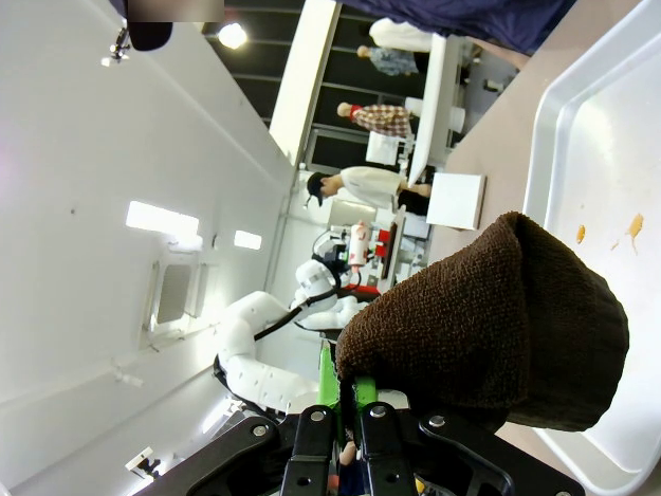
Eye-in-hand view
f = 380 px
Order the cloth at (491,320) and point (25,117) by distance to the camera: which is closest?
cloth at (491,320)
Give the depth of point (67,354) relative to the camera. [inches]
73.4
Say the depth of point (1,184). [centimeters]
126.2
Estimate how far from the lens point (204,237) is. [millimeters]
3554
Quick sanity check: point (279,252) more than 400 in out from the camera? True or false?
false
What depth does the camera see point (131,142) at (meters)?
2.188
